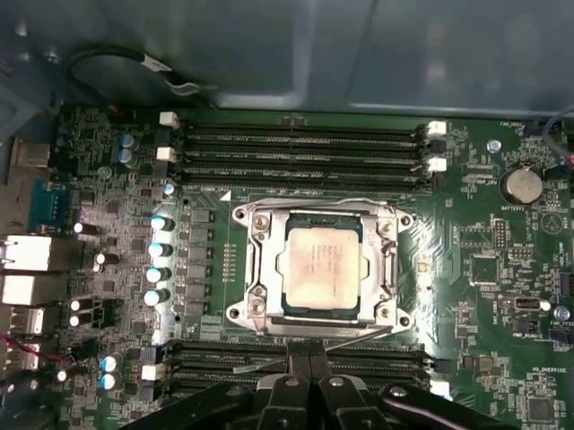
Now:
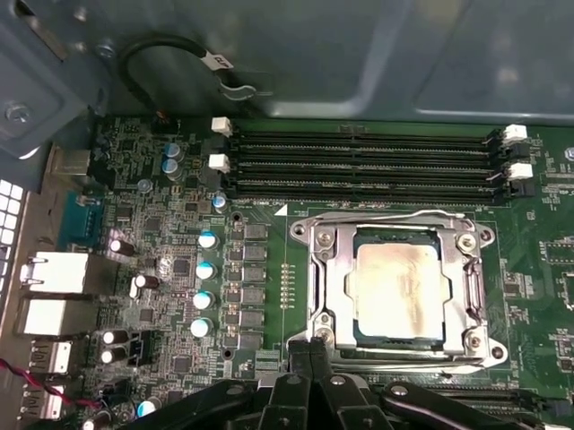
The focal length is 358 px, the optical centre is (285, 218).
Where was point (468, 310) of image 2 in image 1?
[382, 286]
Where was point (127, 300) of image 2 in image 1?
[93, 273]
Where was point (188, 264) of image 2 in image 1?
[144, 243]
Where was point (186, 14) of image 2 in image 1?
[119, 29]
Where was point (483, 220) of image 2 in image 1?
[405, 207]
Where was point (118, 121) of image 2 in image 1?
[79, 110]
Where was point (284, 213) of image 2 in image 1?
[228, 199]
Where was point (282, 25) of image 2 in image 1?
[208, 37]
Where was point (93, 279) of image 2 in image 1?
[60, 256]
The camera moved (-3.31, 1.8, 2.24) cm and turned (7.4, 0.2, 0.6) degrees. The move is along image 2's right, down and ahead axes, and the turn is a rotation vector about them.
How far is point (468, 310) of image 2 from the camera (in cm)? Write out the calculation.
In image 1: (382, 286)
Lens distortion: small
With the camera's turn undone = (382, 286) rotated by (-7.4, -0.2, -0.6) degrees = (385, 334)
Disparity in x = 385 - 468 = -83 px
Pixels from centre = 385 - 285 = 100 px
Depth = (focal length * move right - pixels from centre * move ahead) / disparity = (358 * (-3.31) - 100 * 2.24) / (-83) = (-1184.98 - 224) / (-83) = -1408.98 / (-83) = 17.0 cm
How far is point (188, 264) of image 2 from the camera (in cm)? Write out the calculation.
In image 1: (144, 243)
Lens distortion: small
With the camera's turn undone = (144, 243) rotated by (-7.4, -0.2, -0.6) degrees = (141, 292)
Disparity in x = 141 - 188 = -47 px
Pixels from centre = 141 - 285 = -144 px
Depth = (focal length * move right - pixels from centre * move ahead) / disparity = (358 * (-3.31) - (-144) * 2.24) / (-47) = (-1184.98 - (-322.56)) / (-47) = -862.42 / (-47) = 18.3 cm
